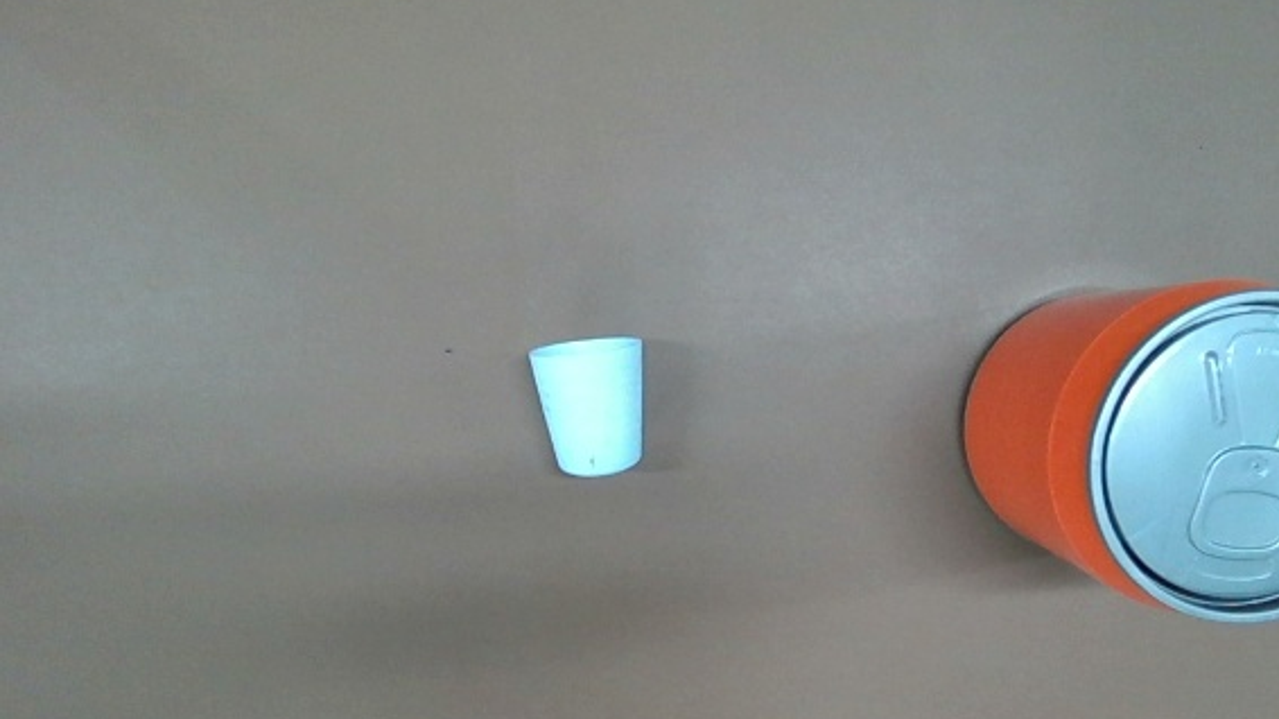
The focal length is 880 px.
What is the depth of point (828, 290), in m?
0.613
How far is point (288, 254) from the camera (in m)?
0.610
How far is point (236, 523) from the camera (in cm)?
64.1
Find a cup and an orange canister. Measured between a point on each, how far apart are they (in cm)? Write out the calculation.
Cup: at (590, 380), depth ≈ 56.1 cm
Orange canister: at (1203, 442), depth ≈ 42.5 cm
Gap in the image plane ≈ 32.4 cm
Depth gap = 56.1 − 42.5 = 13.6 cm
Straight-line distance = √(gap in the image plane² + depth gap²) = √(32.4² + 13.6²) = 35.1 cm
